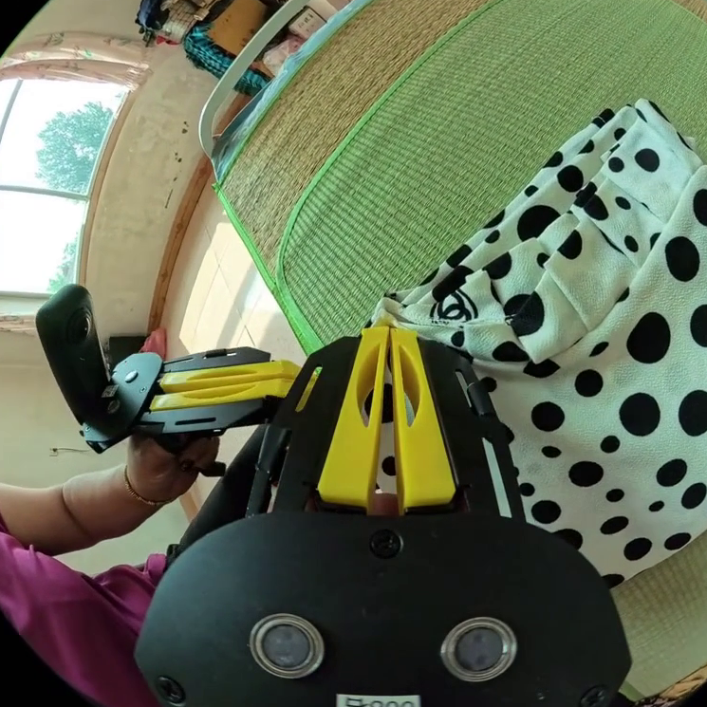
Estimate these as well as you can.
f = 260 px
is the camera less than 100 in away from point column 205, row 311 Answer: Yes.
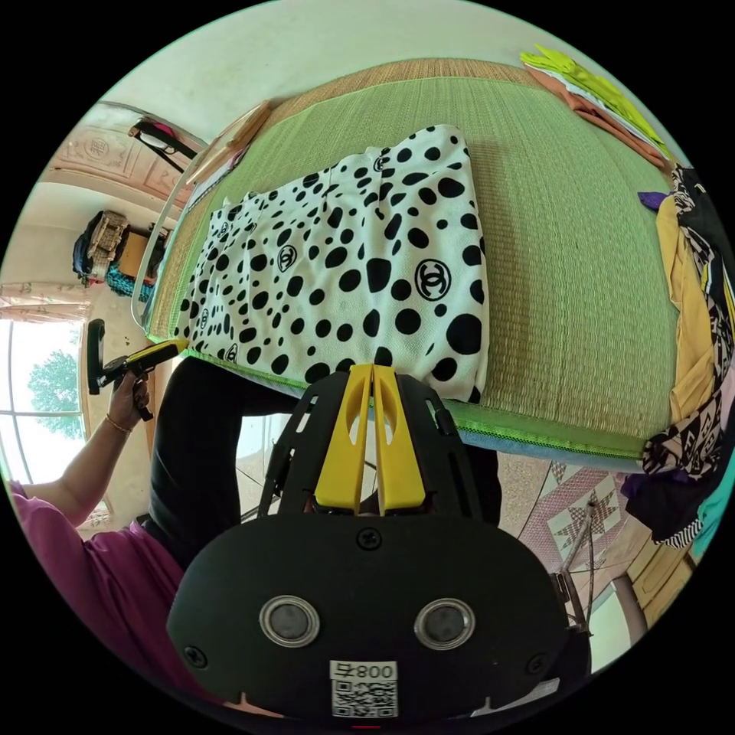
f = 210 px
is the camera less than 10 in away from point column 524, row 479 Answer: No.
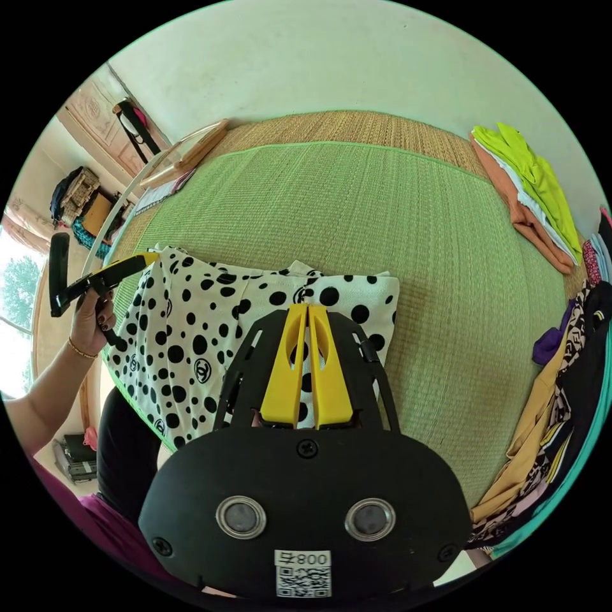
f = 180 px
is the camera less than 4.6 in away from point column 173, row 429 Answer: No.
